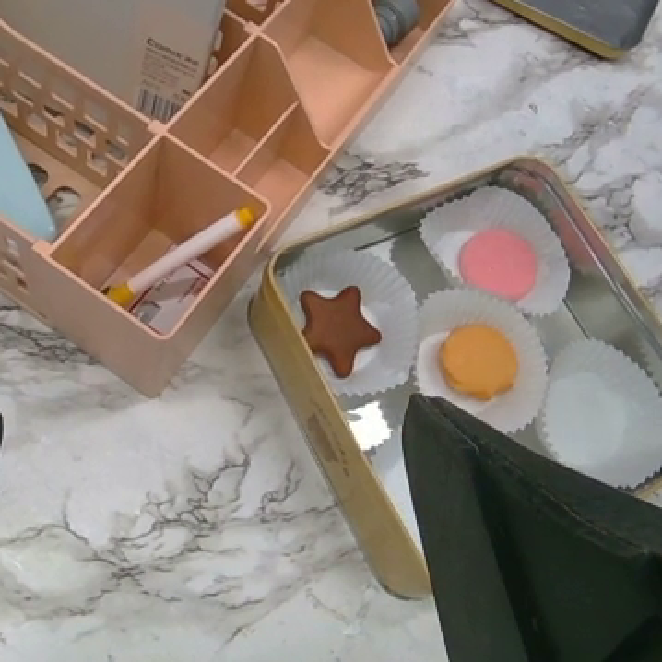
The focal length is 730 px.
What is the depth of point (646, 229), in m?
0.47
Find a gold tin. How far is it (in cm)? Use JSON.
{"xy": [603, 305], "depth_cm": 39.3}
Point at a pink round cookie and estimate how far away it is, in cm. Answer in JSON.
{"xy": [496, 259], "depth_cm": 42.2}
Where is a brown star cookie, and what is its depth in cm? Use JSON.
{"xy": [338, 331], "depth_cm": 38.7}
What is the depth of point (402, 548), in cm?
31.9
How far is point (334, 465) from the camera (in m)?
0.35
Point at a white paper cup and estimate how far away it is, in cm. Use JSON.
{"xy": [452, 308], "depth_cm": 39.3}
